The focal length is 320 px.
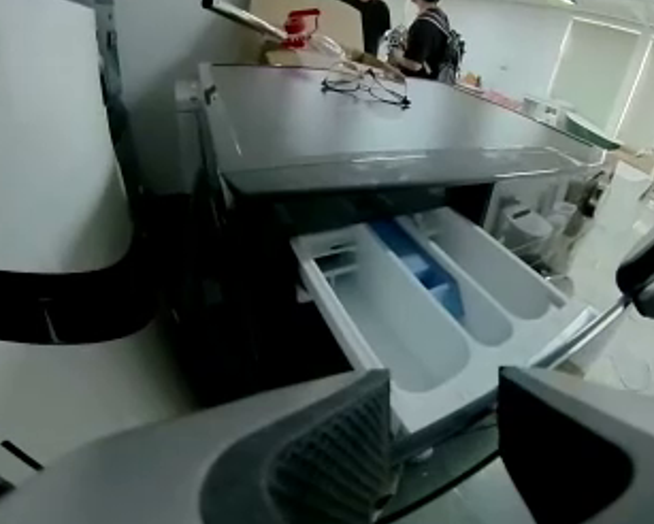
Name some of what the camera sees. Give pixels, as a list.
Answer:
- drawer [427, 295]

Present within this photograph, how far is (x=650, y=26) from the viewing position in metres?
2.608

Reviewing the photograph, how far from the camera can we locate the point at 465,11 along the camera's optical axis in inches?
183.45

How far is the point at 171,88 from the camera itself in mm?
1357

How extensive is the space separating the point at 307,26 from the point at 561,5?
19.612 feet

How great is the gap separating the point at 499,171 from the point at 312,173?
174mm

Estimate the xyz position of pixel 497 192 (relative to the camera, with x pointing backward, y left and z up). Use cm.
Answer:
(-25.6, -15.1, 6.2)

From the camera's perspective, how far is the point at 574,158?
1.088 ft

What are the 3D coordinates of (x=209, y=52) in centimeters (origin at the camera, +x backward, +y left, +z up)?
(-132.3, 58.5, 89.9)

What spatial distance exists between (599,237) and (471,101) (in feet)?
9.071

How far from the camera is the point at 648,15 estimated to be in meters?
2.431

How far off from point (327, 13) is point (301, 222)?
5.165 ft

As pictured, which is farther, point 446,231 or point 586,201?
point 586,201

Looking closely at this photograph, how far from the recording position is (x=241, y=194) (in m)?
0.197

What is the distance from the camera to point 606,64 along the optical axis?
11.434ft

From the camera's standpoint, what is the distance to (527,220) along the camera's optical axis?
0.298 m

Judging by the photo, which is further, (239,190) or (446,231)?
(446,231)

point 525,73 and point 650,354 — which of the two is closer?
point 650,354
